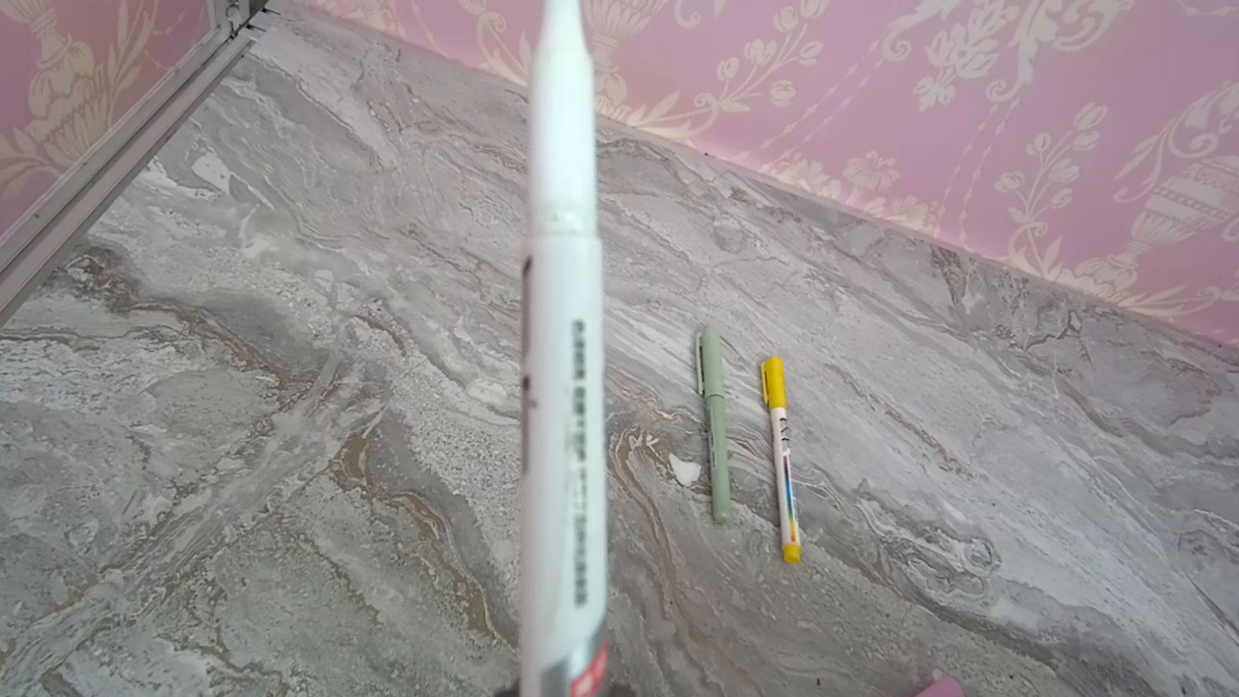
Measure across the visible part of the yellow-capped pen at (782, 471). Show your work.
Actual span ≈ 13.6 cm
Edge pixels: (771, 358), (791, 562)
Span in the image = √((791 - 771)² + (562 - 358)²) = 205 px
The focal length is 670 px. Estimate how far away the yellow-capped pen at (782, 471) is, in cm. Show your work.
Depth = focal length · actual span / span in the image = 670 · 13.6 / 205 = 44.4 cm
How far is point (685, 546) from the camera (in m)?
0.379
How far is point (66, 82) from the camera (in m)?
0.438
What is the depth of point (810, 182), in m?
0.658
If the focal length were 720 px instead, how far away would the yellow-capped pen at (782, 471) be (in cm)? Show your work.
Depth = focal length · actual span / span in the image = 720 · 13.6 / 205 = 47.8 cm
